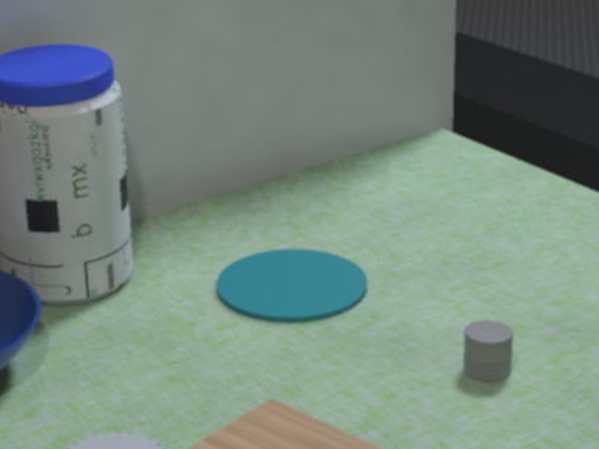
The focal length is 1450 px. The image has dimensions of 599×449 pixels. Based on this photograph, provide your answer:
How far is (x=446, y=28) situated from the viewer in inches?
44.52

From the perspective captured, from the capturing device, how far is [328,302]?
2.906 feet

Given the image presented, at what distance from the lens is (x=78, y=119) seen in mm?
844

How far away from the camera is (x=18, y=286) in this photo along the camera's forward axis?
2.787ft

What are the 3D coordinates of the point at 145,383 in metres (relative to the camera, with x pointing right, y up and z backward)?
(-0.086, -0.089, -0.809)

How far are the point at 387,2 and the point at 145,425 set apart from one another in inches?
17.46

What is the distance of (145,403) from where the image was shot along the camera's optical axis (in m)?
0.789

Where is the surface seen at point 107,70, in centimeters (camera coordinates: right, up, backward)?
(-11.5, 9.2, -85.9)

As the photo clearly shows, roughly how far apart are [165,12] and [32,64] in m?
0.134

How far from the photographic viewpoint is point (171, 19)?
0.975 meters

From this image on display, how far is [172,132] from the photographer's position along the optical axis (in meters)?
1.007

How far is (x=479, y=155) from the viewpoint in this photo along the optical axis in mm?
1110
